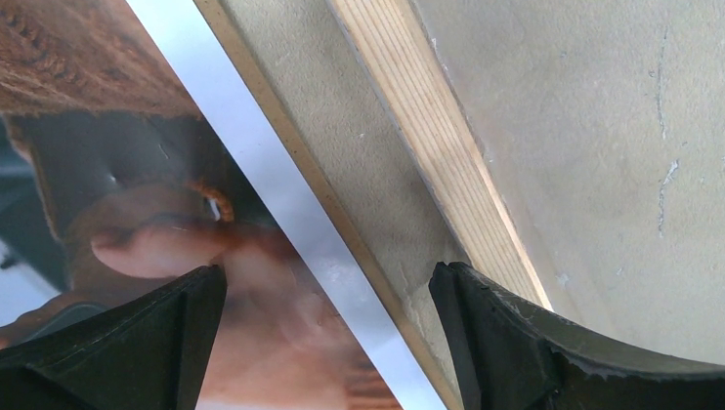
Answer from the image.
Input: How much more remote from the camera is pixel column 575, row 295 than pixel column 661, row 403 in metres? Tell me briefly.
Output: Just about 0.119 m.
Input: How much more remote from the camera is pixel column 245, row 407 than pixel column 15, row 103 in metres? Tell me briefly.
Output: Just about 0.050 m.
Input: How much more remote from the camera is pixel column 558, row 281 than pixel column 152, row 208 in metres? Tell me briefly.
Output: Just about 0.027 m.
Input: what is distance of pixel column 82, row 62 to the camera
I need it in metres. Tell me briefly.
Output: Close to 0.120 m.
